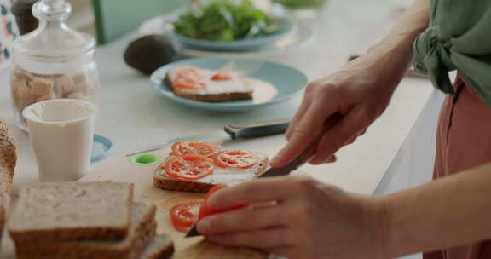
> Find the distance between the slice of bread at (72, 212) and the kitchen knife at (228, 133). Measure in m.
Approximately 0.307 metres
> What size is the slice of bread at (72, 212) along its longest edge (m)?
Approximately 0.108 metres
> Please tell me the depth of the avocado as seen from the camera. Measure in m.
Approximately 1.284 metres
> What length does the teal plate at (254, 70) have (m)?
Approximately 0.216 metres
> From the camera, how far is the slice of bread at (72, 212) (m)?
Approximately 0.806 metres
